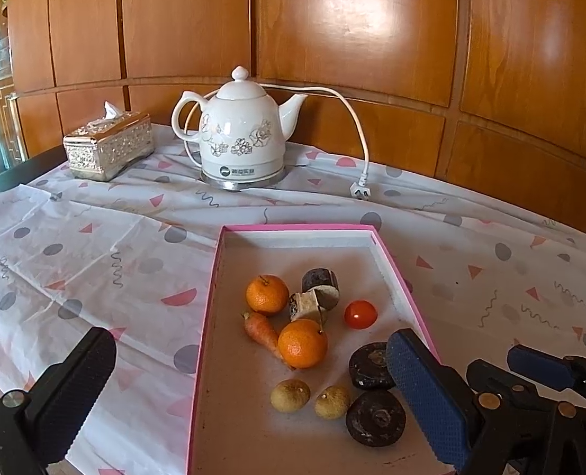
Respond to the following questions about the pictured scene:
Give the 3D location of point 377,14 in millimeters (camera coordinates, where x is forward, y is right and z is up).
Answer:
(451, 158, 379)

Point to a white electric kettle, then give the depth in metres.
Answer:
(240, 133), 0.483 metres

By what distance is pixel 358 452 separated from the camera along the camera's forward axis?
0.196 meters

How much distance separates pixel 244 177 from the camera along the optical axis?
20.69 inches

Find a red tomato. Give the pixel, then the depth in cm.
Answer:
(360,314), 28.5 cm

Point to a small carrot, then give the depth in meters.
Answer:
(260, 327), 0.269 meters

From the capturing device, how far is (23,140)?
103.0 cm

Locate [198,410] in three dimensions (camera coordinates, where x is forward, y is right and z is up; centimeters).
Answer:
(20.2, -6.4, -12.5)

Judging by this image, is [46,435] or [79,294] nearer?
[46,435]

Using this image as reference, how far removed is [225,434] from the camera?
201 millimetres

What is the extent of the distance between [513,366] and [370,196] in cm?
39.7

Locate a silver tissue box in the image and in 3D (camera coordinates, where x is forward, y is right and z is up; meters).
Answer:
[109,146], at (0.535, -0.348, 0.177)

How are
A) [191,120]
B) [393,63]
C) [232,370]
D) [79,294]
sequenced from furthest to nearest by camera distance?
[191,120]
[393,63]
[79,294]
[232,370]

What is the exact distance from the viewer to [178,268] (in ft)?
1.174

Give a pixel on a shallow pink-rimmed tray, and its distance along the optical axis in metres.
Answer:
(207, 342), 0.252 metres

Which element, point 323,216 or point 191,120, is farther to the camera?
point 191,120

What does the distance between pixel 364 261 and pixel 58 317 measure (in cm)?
35.1

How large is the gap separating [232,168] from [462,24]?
477 mm

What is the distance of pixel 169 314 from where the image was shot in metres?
0.297

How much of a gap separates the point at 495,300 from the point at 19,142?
5.655 ft

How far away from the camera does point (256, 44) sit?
564 mm

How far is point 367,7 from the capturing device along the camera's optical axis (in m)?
0.450
